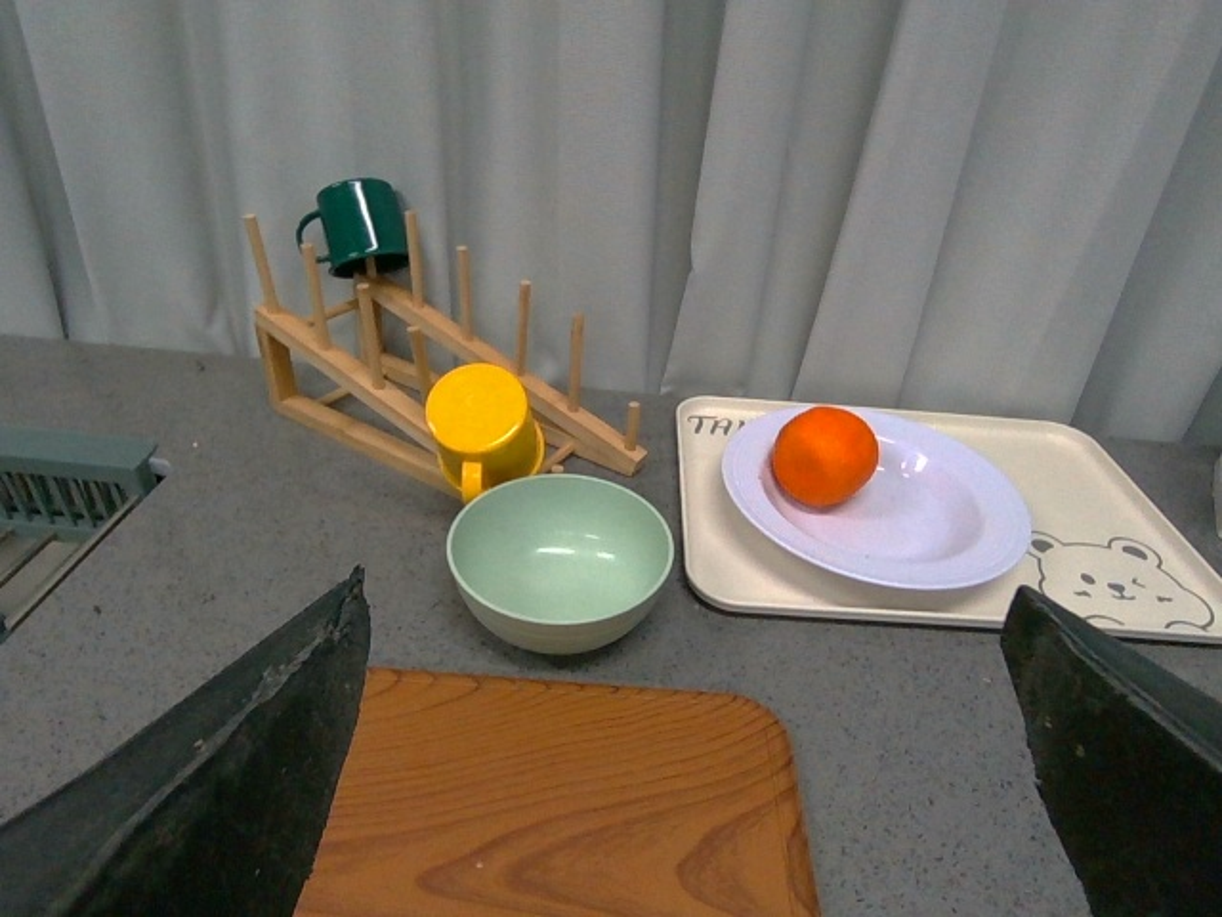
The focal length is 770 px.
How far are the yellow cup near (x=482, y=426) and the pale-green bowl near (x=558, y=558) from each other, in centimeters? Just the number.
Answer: 10.4
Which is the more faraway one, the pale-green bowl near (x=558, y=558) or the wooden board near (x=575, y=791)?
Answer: pale-green bowl
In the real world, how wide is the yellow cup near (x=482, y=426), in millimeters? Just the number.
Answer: 65
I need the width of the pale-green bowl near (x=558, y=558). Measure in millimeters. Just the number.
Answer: 134
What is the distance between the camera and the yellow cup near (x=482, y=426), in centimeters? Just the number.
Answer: 49.6
